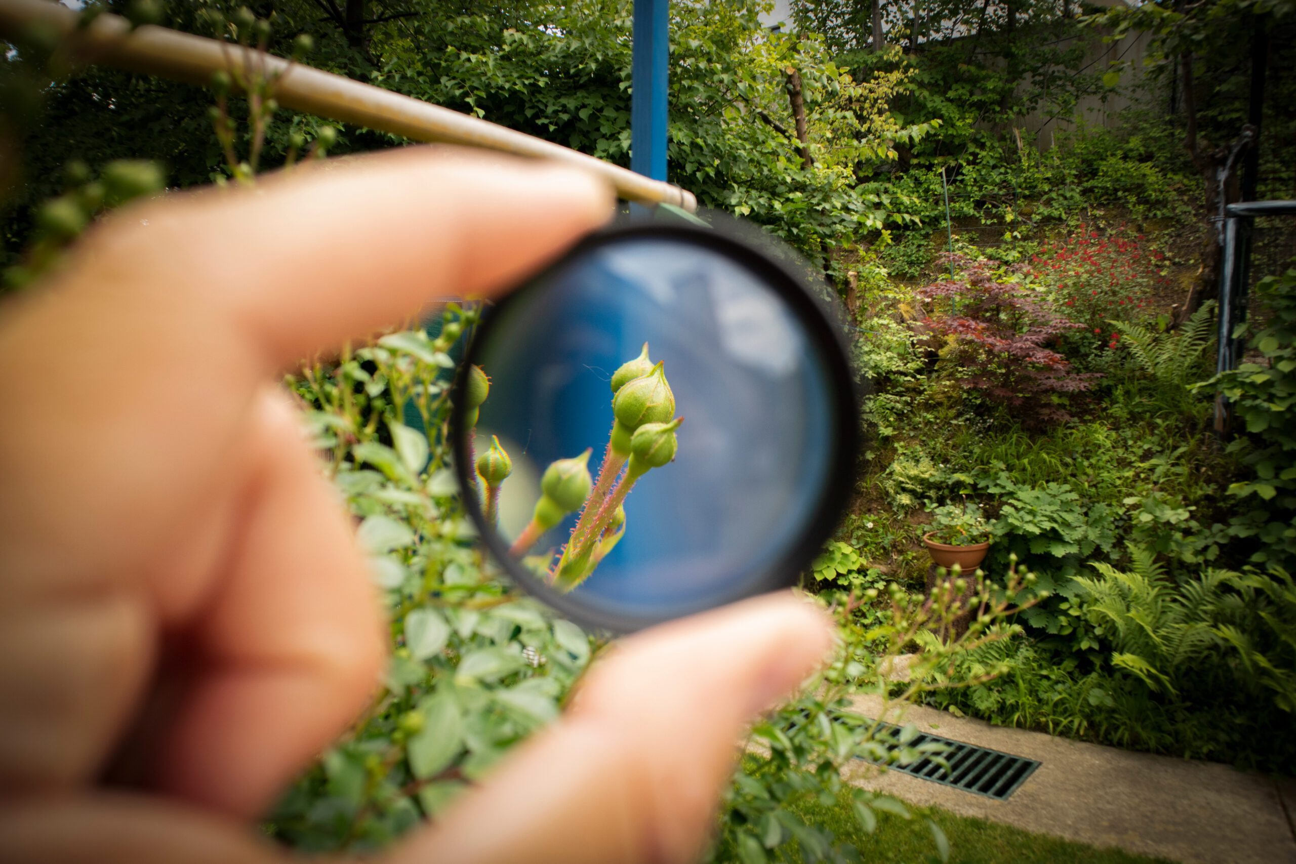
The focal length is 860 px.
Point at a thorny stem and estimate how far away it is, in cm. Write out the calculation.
Location: (594, 533)
Edges: (560, 587), (634, 471)
Span in the image = √((634 - 560)² + (587 - 471)²) = 138 px
Real span ≈ 2.1 cm
Depth = focal length · real span / span in the image = 860 · 2.1 / 138 = 13.1 cm
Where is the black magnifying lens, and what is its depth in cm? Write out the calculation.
Location: (657, 425)
Edges: (505, 569), (809, 277)
Span in the image = √((809 - 505)² + (569 - 277)²) = 422 px
Real span ≈ 5.8 cm
Depth = focal length · real span / span in the image = 860 · 5.8 / 422 = 11.8 cm
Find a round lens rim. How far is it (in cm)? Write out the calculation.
Location: (804, 315)
Edges: (493, 556), (827, 307)
Span in the image = √((827 - 493)² + (556 - 307)²) = 417 px
Real span ≈ 5.2 cm
Depth = focal length · real span / span in the image = 860 · 5.2 / 417 = 10.7 cm
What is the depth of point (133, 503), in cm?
8.3
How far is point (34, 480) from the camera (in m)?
0.080
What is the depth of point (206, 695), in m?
0.095
